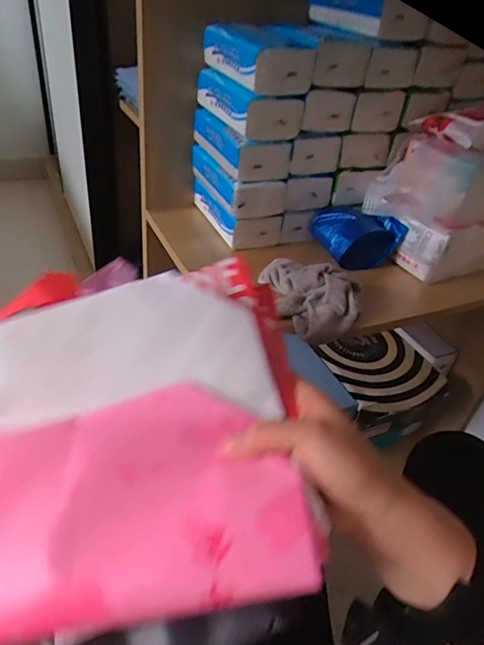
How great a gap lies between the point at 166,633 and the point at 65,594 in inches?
2.50

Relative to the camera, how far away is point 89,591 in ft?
0.857

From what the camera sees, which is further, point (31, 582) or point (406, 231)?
point (406, 231)

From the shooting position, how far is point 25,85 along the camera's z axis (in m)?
1.870

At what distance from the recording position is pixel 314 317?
57.0 cm

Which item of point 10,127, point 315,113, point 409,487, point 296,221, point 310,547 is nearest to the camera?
point 310,547

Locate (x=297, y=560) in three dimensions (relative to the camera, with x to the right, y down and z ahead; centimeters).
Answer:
(3.1, 13.2, 25.5)

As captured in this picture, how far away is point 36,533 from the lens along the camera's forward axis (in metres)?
0.275

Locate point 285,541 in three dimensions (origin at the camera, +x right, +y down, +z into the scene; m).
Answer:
(0.025, 0.124, 0.260)

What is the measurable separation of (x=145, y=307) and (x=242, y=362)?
0.265 feet

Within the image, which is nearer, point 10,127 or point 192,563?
point 192,563

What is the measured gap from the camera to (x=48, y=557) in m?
0.269

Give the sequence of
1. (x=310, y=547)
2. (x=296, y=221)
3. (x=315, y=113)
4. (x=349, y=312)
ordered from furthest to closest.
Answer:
1. (x=296, y=221)
2. (x=315, y=113)
3. (x=349, y=312)
4. (x=310, y=547)

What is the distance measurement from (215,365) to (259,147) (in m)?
0.409

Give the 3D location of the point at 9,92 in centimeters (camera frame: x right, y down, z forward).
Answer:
(-95.1, -93.8, 187.6)

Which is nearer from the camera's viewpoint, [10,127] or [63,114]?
[63,114]

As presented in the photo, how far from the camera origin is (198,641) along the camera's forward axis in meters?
0.268

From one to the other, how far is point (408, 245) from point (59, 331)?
0.541 m

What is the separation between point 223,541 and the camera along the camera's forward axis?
0.861ft

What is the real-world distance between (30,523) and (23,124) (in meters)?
2.087

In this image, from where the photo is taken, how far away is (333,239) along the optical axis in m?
0.699

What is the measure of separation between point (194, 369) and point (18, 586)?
16.5 centimetres

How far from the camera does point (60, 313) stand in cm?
34.1
